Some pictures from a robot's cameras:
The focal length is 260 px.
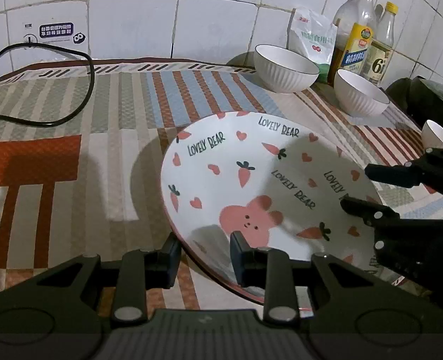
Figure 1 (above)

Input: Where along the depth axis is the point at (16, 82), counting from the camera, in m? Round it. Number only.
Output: 0.31
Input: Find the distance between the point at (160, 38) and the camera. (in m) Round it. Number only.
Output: 0.40
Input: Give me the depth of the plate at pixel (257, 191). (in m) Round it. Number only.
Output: 0.23
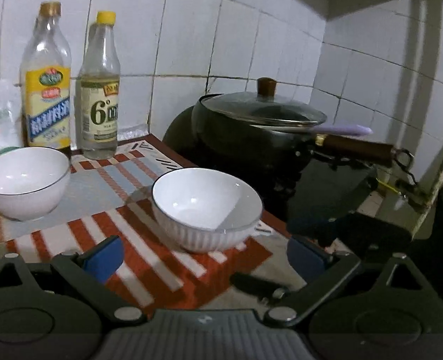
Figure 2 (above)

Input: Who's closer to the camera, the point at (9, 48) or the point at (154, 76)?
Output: point at (9, 48)
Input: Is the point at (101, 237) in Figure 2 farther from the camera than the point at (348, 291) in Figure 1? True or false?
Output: True.
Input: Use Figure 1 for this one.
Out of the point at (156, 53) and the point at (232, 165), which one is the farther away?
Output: point at (156, 53)
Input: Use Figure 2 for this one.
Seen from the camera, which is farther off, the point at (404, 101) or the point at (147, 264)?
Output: point at (404, 101)
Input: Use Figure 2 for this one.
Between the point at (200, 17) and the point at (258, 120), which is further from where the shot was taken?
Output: point at (200, 17)
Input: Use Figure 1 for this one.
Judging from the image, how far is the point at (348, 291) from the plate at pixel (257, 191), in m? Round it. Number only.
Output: 0.16
